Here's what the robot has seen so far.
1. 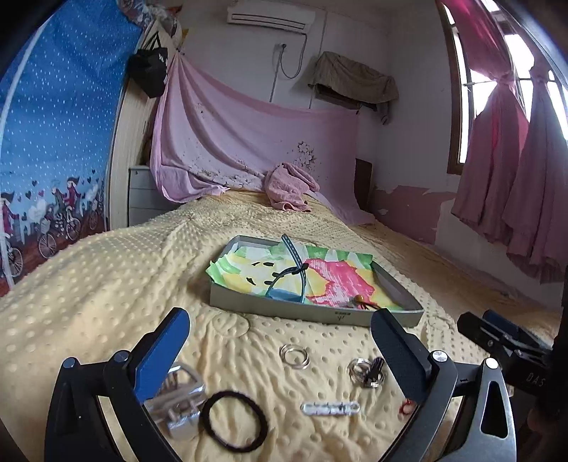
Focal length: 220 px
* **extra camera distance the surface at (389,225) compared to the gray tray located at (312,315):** 4.3 ft
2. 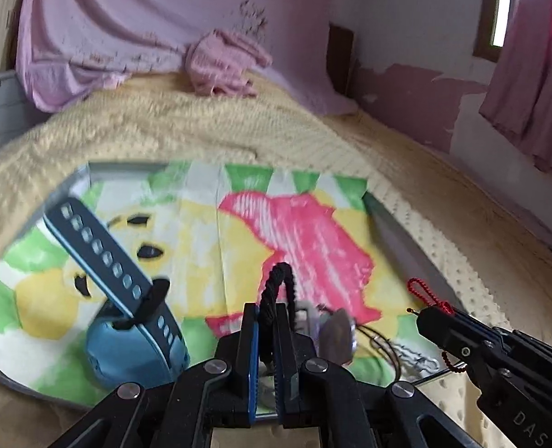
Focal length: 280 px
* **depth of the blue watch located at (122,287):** 0.3 ft
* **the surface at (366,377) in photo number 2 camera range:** 0.5 ft
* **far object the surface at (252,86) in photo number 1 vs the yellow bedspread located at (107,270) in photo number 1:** The surface at (252,86) in photo number 1
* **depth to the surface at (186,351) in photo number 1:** 0.6 ft
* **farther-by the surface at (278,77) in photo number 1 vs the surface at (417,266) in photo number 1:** 2.0 ft
